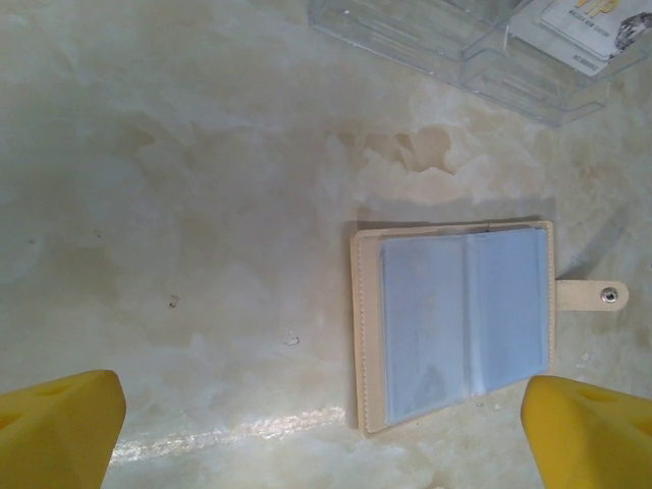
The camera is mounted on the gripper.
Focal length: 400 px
Looking through the camera, point <524, 469> is about 10.5 in away.
Measured from the camera, point <609, 231> is 12.3 in away.
The distance from the camera to point <380, 226> is 8.3 in.
distance from point <380, 226> to point <597, 132> is roughly 8.6 in
Point <57, 429> and point <597, 132> differ in depth, and the closer of them is point <57, 429>.
The camera is separated from point <444, 378> by 8.9 in.
